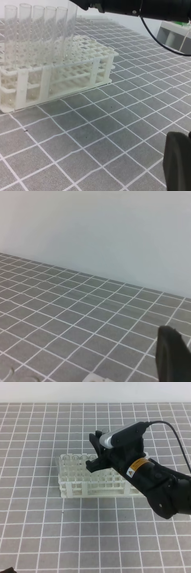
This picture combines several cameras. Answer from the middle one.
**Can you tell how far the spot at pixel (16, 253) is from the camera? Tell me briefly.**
The camera is 82.6 centimetres from the spot at pixel (16, 253).

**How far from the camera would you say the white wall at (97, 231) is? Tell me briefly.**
60.8 centimetres.

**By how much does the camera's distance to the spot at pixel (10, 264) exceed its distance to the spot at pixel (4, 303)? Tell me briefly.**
About 22.9 centimetres.

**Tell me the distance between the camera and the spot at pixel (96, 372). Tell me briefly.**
34.2 centimetres, roughly.

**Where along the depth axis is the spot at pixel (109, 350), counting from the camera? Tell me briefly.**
Estimated at 38.5 centimetres.

